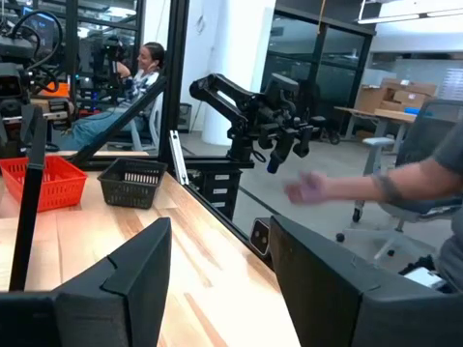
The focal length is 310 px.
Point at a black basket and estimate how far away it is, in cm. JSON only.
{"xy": [136, 187], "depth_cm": 57.4}
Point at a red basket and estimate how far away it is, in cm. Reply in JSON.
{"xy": [64, 184], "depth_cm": 53.6}
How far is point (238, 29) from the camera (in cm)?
388.5
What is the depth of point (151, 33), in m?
4.58
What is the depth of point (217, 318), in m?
0.34
